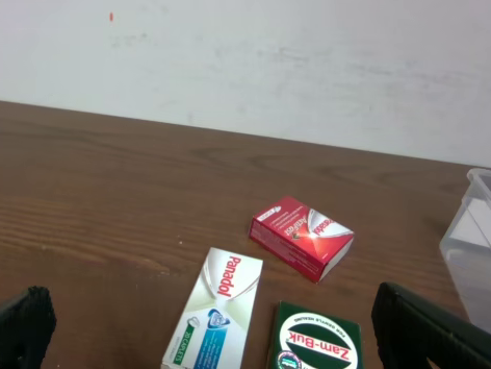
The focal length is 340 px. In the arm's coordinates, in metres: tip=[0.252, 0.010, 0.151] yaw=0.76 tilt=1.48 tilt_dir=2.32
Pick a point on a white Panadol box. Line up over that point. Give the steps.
White Panadol box: pixel (206, 347)
Spot straight below the gripper: below the image
Offset right in the image ≈ 0.020 m
Offset up in the image ≈ 0.075 m
Image right, in the arm's axes = (cos(yaw), sin(yaw)) = (cos(0.76), sin(0.76)) = (0.725, 0.689)
Image up, in the arm's axes = (-sin(yaw), cos(yaw)) = (-0.689, 0.725)
Move = offset right · image right + offset up · image up = 0.020 · (0.725, 0.689) + 0.075 · (-0.689, 0.725) = (-0.037, 0.068) m
Goal = tip + move = (0.252, 0.010) + (-0.037, 0.068) = (0.215, 0.078) m
Length of the move = √((-0.037)² + 0.068²) = 0.077 m
Already lined up (within 0.02 m)? 0.077 ≥ 0.02, so no
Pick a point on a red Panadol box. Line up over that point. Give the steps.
Red Panadol box: pixel (296, 232)
Spot straight below the gripper: below the image
Offset right in the image ≈ 0.112 m
Offset up in the image ≈ 0.203 m
Image right, in the arm's axes = (cos(yaw), sin(yaw)) = (cos(0.76), sin(0.76)) = (0.725, 0.689)
Image up, in the arm's axes = (-sin(yaw), cos(yaw)) = (-0.689, 0.725)
Move = offset right · image right + offset up · image up = 0.112 · (0.725, 0.689) + 0.203 · (-0.689, 0.725) = (-0.059, 0.224) m
Goal = tip + move = (0.252, 0.010) + (-0.059, 0.224) = (0.193, 0.234) m
Length of the move = √((-0.059)² + 0.224²) = 0.232 m
Already lined up (within 0.02 m)? 0.232 ≥ 0.02, so no
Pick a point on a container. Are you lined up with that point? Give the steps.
Container: pixel (488, 249)
Spot straight below the gripper: below the image
Offset right in the image ≈ 0.269 m
Offset up in the image ≈ 0.162 m
Image right, in the arm's axes = (cos(yaw), sin(yaw)) = (cos(0.76), sin(0.76)) = (0.725, 0.689)
Image up, in the arm's axes = (-sin(yaw), cos(yaw)) = (-0.689, 0.725)
Move = offset right · image right + offset up · image up = 0.269 · (0.725, 0.689) + 0.162 · (-0.689, 0.725) = (0.083, 0.303) m
Goal = tip + move = (0.252, 0.010) + (0.083, 0.303) = (0.335, 0.313) m
Length of the move = √(0.083² + 0.303²) = 0.314 m
Lined up (within 0.02 m)? 0.314 ≥ 0.02, so no
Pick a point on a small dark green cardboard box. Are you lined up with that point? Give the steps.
Small dark green cardboard box: pixel (317, 343)
Spot straight below the gripper: below the image
Offset right in the image ≈ 0.102 m
Offset up in the image ≈ 0.085 m
Image right, in the arm's axes = (cos(yaw), sin(yaw)) = (cos(0.76), sin(0.76)) = (0.725, 0.689)
Image up, in the arm's axes = (-sin(yaw), cos(yaw)) = (-0.689, 0.725)
Move = offset right · image right + offset up · image up = 0.102 · (0.725, 0.689) + 0.085 · (-0.689, 0.725) = (0.015, 0.132) m
Goal = tip + move = (0.252, 0.010) + (0.015, 0.132) = (0.267, 0.142) m
Length of the move = √(0.015² + 0.132²) = 0.133 m
Lined up (within 0.02 m)? 0.133 ≥ 0.02, so no
